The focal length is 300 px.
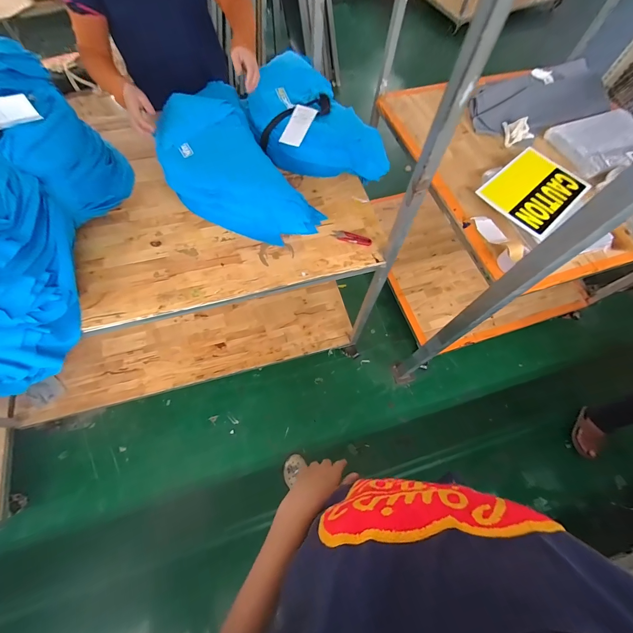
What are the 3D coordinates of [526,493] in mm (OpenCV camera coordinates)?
(1082, 910, 1539)

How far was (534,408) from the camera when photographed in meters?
1.520

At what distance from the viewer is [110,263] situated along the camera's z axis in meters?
0.814

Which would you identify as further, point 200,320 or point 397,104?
point 200,320

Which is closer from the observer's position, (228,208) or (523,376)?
(228,208)

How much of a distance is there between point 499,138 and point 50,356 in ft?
5.340

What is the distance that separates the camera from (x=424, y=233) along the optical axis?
171.0 cm

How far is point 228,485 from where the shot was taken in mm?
1445

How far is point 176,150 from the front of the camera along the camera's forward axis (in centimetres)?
85.7

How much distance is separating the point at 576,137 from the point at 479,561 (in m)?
1.477

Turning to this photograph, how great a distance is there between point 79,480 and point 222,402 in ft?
2.375

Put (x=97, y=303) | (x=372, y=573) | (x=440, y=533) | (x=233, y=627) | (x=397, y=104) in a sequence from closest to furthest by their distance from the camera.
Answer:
(x=372, y=573) < (x=440, y=533) < (x=233, y=627) < (x=97, y=303) < (x=397, y=104)

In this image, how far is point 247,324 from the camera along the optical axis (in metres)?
1.449

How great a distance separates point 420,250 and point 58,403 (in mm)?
1917

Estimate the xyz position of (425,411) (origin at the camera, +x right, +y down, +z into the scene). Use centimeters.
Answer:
(56.9, 49.4, 156.2)

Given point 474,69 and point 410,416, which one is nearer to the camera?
point 474,69

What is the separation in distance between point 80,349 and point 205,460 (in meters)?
0.739

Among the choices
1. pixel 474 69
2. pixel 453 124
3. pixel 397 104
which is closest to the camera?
pixel 474 69

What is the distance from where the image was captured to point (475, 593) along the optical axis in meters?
0.194

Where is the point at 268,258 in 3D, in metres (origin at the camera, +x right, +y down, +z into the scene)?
(-0.133, -0.160, 0.822)

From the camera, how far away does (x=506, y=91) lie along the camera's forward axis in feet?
3.888

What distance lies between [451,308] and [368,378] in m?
0.564

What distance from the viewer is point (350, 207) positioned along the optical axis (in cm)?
91.6
